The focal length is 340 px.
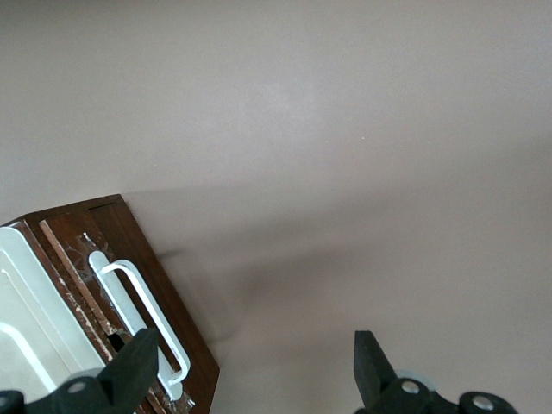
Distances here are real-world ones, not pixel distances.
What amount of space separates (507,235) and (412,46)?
350 millimetres

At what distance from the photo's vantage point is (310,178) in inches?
21.28

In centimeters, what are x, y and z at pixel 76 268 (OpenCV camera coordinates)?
(-22.6, 6.4, 37.2)

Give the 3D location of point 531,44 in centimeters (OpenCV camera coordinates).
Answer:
(38.3, -25.3, 50.5)

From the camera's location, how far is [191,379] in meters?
0.490

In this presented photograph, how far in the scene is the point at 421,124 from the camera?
526 mm

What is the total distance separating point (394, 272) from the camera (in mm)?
574

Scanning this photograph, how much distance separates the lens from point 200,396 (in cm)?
49.2

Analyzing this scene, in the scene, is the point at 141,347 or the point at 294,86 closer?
the point at 141,347

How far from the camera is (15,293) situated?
0.349 meters

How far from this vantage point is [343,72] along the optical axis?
1.671ft

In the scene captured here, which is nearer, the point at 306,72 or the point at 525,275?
the point at 306,72

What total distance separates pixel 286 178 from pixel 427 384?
1.487 ft

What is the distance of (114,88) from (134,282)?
30.3 centimetres

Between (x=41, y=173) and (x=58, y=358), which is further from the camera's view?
(x=41, y=173)

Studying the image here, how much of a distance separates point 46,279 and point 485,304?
66.1 centimetres

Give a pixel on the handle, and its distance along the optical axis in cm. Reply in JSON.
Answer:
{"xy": [142, 318], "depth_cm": 43.4}

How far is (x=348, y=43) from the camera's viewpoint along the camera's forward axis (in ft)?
1.645
